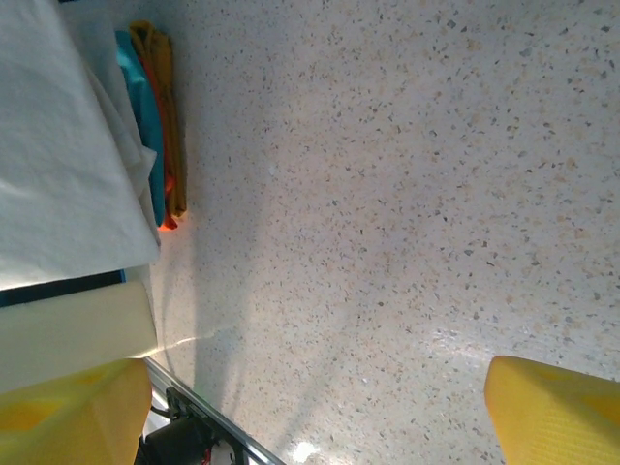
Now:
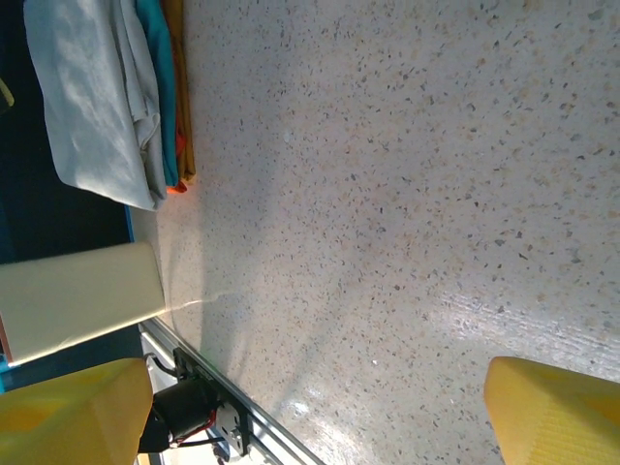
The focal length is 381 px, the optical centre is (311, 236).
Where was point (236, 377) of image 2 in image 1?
[231, 411]
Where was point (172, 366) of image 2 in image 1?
[165, 407]
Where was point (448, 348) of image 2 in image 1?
[431, 358]
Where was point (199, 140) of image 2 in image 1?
[189, 179]
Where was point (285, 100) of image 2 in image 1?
[269, 136]
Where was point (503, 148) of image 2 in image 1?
[463, 167]
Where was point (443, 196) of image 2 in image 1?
[415, 214]
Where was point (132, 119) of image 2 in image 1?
[124, 165]
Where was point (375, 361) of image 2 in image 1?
[365, 379]
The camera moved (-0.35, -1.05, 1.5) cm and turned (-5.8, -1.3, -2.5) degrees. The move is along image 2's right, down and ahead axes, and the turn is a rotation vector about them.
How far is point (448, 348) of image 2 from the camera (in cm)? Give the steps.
Match in image 1: (431, 358)
Lens distortion: small
Without the rotation = (431, 358) rotated by (5.8, 1.3, 2.5) degrees = (433, 323)
Shift in y = 323 - 348 = -25 px
Pixels from centre = 323 - 236 = 87 px
Depth = (focal length × move down - pixels from centre × move ahead) / shift = (381 × (-1.05) - 87 × 1.5) / (-25) = (-400.05 - 130.5) / (-25) = -530.55 / (-25) = 21.2 cm
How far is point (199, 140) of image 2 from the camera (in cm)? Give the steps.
Match in image 1: (189, 179)
Lens distortion: small
Without the rotation = (189, 179) rotated by (5.8, 1.3, 2.5) degrees = (199, 134)
Shift in y = 134 - 140 = -6 px, too small to triangulate
Depth ≈ 39.5 cm
